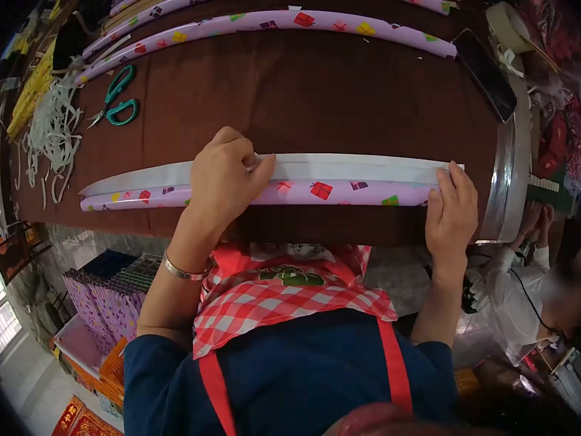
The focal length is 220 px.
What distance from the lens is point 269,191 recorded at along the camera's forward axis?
0.269 metres

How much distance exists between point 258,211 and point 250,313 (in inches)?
9.45

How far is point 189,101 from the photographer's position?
271 mm

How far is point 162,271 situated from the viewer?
0.780ft

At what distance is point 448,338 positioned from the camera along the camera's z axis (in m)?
0.267

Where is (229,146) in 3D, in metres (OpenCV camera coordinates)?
(-0.067, -0.078, 0.229)

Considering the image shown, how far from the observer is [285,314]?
173mm

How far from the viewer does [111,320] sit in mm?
841

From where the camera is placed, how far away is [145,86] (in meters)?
0.264

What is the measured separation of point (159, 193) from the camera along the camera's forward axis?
0.940 ft

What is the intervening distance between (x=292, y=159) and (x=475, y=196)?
267 mm

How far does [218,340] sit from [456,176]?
348 mm

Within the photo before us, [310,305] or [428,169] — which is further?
[428,169]

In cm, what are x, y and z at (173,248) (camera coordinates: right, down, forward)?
(-13.8, 3.6, 23.5)

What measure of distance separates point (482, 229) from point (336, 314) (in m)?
0.316

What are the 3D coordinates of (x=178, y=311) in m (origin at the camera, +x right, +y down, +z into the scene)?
(-0.147, 0.120, 0.243)

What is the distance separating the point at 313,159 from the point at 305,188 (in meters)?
0.045

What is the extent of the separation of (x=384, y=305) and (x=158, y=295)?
0.270 metres

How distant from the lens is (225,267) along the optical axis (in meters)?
0.378
